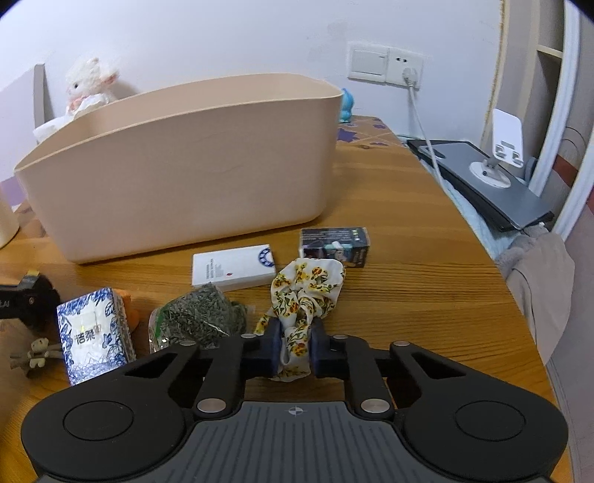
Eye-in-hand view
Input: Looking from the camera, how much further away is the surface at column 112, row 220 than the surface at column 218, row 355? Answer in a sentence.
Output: The offset in depth of the surface at column 112, row 220 relative to the surface at column 218, row 355 is 0.091m.
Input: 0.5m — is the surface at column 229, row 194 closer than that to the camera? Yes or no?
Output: yes
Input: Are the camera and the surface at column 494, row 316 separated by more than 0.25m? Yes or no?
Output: no
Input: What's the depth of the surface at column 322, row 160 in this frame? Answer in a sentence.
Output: From where the picture was taken, the surface at column 322, row 160 is about 0.194m away.
